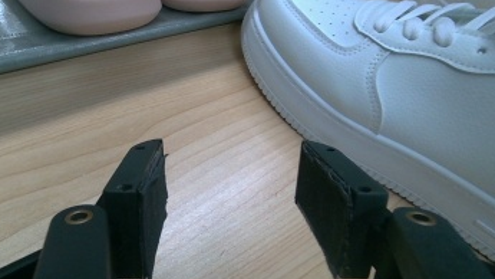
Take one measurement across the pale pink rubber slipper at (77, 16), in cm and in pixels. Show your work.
Real span ~ 7.6 cm
Endpoints: (35, 16), (155, 16)
Span in pixels = 155 - 35 = 120 px
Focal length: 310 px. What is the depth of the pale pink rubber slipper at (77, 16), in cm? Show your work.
Depth = focal length * real span / span in pixels = 310 * 7.6 / 120 = 19.6 cm
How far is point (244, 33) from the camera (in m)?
0.23
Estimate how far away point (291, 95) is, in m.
0.20
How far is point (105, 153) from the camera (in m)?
0.17
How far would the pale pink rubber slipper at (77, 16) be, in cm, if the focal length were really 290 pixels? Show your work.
Depth = focal length * real span / span in pixels = 290 * 7.6 / 120 = 18.4 cm
